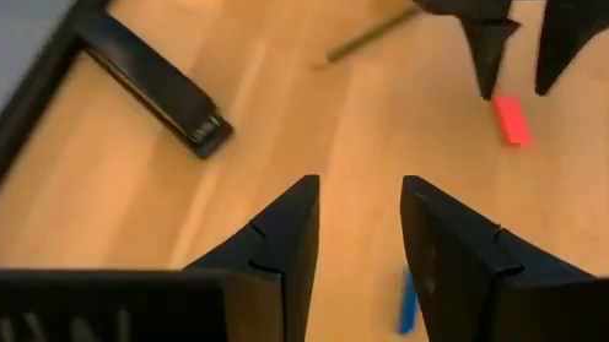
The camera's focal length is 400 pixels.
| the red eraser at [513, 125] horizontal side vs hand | right |
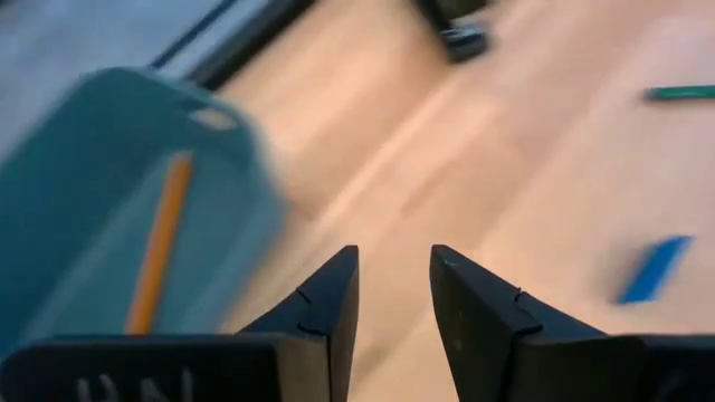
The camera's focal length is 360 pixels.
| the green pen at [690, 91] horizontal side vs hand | right |
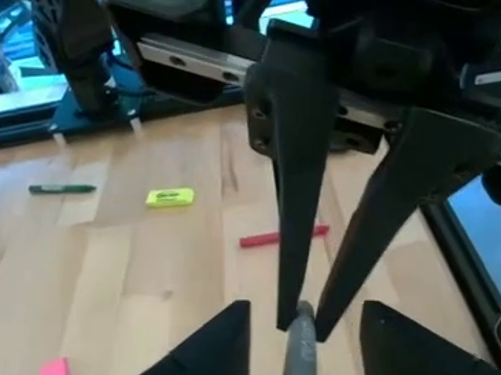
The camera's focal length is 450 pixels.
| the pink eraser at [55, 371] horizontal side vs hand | left |
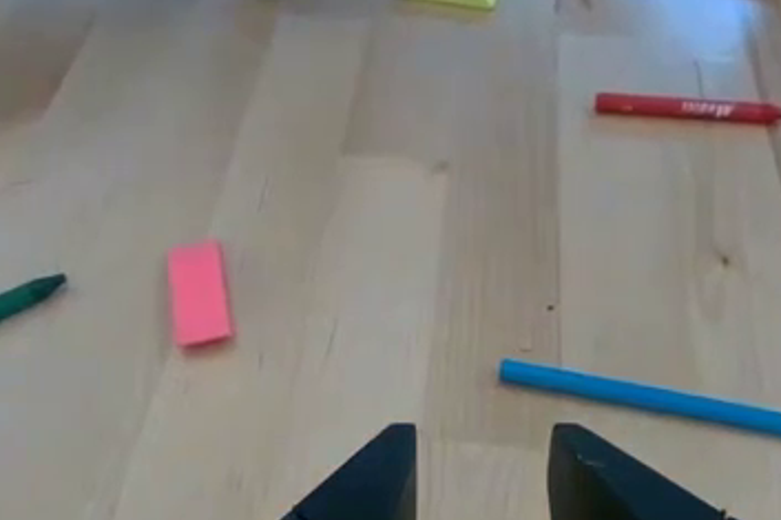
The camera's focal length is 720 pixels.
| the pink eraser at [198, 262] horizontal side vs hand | left |
